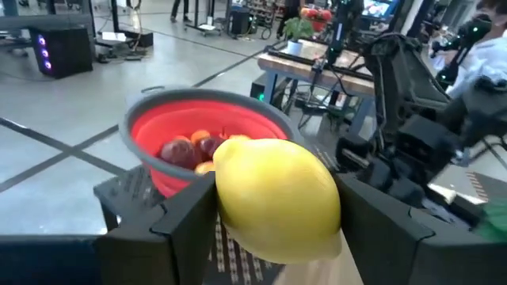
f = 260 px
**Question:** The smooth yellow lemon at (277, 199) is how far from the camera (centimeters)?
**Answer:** Approx. 8.2 cm

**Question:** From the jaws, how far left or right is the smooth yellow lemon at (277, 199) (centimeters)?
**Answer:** Left 0.3 cm

